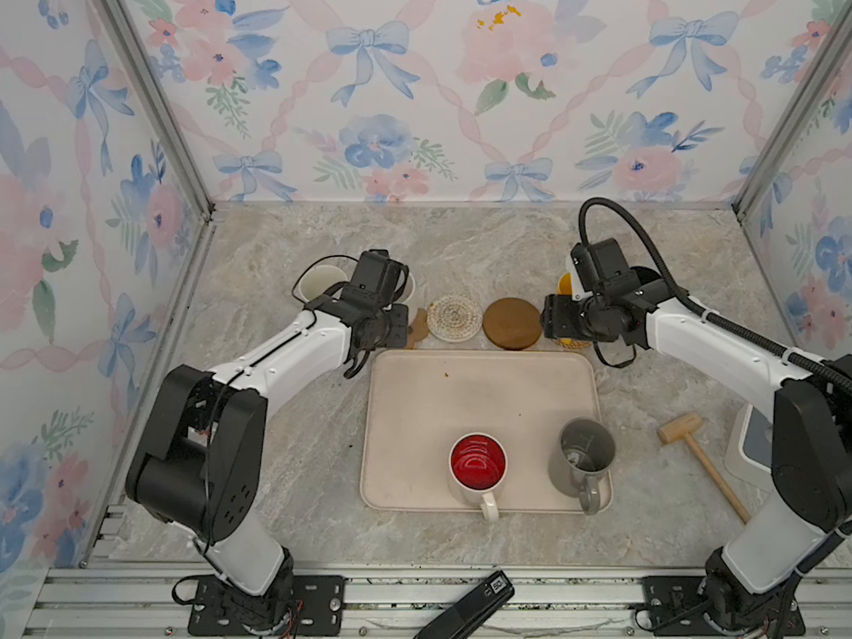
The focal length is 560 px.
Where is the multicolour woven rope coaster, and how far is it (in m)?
(452, 319), 1.037 m
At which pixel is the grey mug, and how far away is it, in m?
(581, 450), 0.874 m
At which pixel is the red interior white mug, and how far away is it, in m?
(478, 461), 0.863 m
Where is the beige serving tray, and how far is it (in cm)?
(525, 399), 95.9 cm
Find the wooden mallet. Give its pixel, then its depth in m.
(683, 426), 0.901 m
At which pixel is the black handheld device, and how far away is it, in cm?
(492, 592), 73.3 cm
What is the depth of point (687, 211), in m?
1.220
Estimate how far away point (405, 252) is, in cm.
114.9
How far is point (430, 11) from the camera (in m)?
0.943
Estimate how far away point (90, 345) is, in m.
0.862
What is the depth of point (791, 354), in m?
0.511
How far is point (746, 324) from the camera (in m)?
1.046
